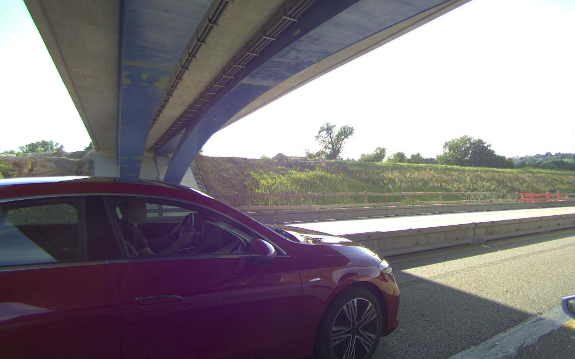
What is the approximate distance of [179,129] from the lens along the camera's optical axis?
2862cm

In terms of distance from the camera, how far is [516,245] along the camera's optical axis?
7.12 metres

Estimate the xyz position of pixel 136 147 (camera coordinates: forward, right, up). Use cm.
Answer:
(2741, -1421, 301)

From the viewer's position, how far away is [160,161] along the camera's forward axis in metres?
44.8

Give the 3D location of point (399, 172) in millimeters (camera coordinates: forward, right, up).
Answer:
(69628, 25926, 2046)

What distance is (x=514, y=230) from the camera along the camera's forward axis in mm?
8689

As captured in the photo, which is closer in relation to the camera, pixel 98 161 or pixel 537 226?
pixel 537 226

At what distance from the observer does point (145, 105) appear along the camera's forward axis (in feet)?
60.1

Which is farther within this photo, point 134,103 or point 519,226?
point 134,103

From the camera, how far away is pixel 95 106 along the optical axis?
70.1ft

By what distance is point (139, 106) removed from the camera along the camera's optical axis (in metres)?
18.4

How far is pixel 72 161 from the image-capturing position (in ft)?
129

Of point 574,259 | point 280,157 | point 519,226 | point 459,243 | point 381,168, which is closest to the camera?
point 574,259

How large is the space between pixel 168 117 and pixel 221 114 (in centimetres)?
684

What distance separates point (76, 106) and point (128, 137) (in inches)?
167

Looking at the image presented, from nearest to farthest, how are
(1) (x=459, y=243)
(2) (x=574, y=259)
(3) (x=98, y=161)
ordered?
(2) (x=574, y=259)
(1) (x=459, y=243)
(3) (x=98, y=161)

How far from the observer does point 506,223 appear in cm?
862

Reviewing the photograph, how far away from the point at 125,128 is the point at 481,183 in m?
86.4

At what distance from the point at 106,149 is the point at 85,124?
17.6m

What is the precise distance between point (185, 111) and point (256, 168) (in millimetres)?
30210

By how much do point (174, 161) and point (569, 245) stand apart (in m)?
32.5

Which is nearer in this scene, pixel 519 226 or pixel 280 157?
pixel 519 226

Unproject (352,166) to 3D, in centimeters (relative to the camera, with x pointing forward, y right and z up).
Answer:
(6447, 1376, 319)
